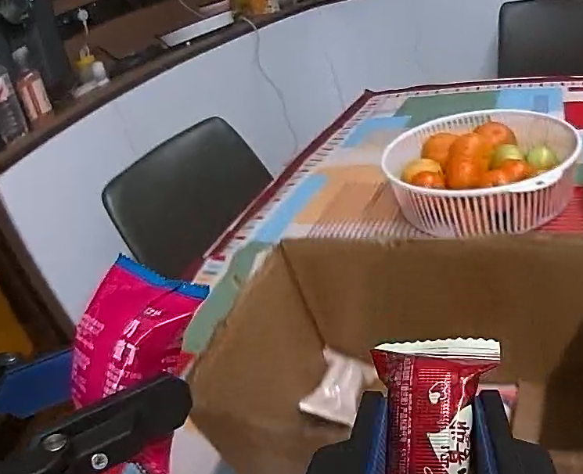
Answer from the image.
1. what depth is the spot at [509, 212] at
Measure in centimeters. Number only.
48.6
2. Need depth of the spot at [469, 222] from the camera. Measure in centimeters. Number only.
51.1
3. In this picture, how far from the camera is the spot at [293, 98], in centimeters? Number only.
182.5
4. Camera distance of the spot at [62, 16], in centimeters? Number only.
137.4
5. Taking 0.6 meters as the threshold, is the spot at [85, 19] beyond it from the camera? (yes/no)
Yes
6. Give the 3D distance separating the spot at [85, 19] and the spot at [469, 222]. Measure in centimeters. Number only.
150.2
